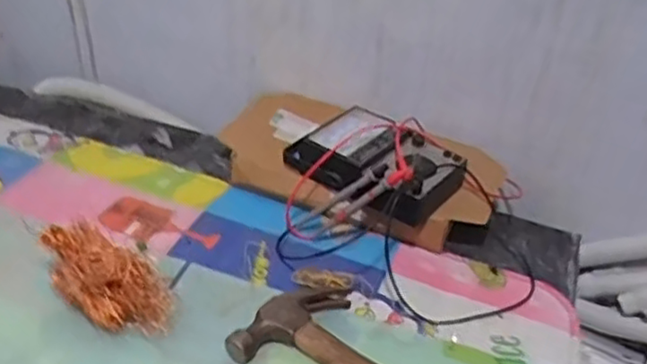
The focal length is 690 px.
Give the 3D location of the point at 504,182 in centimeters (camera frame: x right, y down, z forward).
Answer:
(22.9, 0.1, 87.7)

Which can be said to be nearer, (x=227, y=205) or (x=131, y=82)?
(x=227, y=205)

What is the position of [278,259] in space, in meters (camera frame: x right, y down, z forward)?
(-0.048, 0.082, 0.734)

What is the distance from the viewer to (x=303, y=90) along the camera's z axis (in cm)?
92.7

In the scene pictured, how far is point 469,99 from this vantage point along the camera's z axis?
0.873m

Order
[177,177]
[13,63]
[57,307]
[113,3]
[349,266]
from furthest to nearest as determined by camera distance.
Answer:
[13,63] > [113,3] > [177,177] > [349,266] > [57,307]

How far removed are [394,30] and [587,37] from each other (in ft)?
0.709

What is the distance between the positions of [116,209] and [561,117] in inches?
21.24

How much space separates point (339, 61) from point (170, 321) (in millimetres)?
413

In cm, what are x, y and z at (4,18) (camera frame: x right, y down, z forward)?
(-45.6, -23.3, 98.3)

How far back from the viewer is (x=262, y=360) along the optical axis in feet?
2.059

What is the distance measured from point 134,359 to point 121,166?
0.963 feet

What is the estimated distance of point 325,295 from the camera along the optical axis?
0.680m

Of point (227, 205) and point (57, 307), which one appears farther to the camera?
point (227, 205)

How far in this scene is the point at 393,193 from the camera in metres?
0.712

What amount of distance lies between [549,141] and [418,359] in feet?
1.261

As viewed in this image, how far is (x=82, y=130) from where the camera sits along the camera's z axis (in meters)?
0.920

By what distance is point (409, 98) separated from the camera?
2.991ft

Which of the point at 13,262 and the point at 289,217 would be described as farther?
the point at 289,217

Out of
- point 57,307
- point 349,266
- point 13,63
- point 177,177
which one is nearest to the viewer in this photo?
point 57,307

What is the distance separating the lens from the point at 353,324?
0.670 m

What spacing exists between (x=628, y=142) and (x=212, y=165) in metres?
0.521

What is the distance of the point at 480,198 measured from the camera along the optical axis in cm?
77.4
